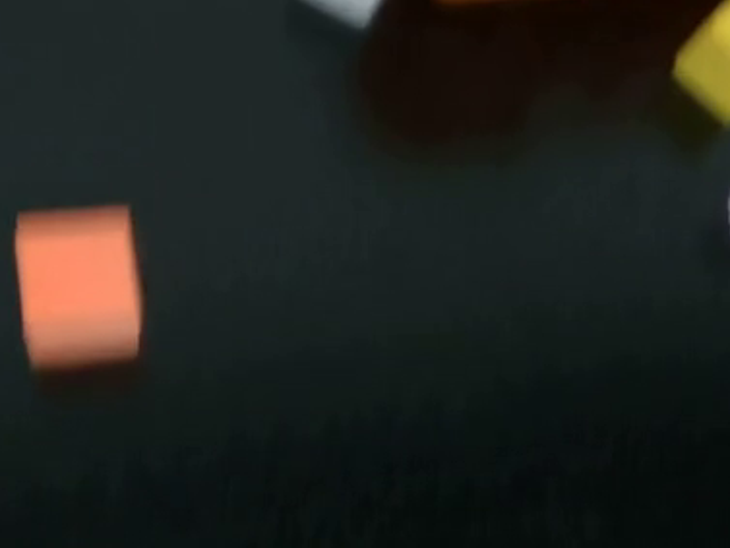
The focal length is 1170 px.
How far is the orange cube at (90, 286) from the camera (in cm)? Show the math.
True size ≈ 3.8 cm
Edges: (19, 293), (139, 282)
Apparent size = √((139 − 19)² + (293 − 282)²) = 121 px
Depth = focal length × true size ÷ apparent size = 1170 × 3.8 ÷ 121 = 36.7 cm
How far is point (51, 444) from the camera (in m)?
0.40
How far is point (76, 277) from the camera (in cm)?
38.9
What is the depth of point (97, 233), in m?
0.40
